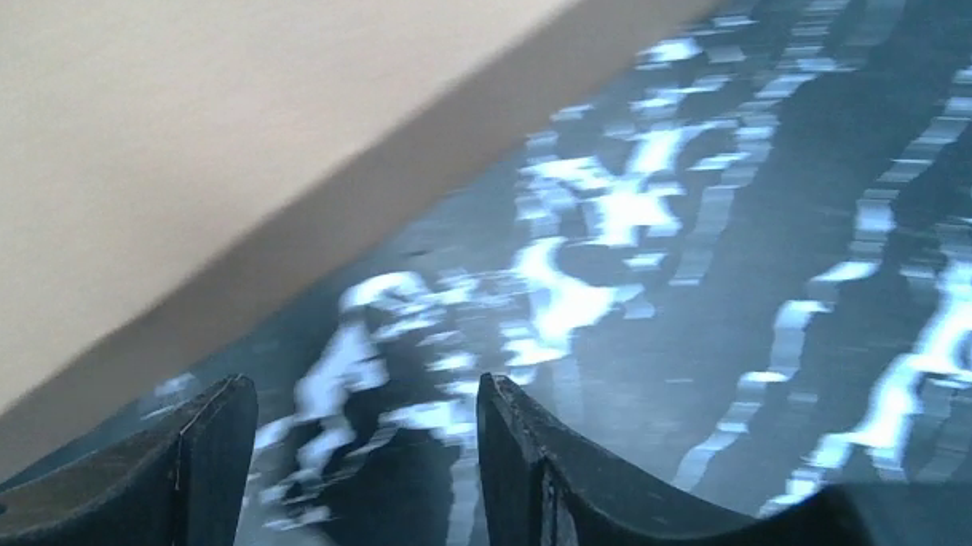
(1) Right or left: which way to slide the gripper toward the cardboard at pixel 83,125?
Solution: Left, that's it.
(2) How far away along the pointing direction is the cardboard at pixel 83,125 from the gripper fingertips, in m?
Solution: Around 0.04 meters to go.
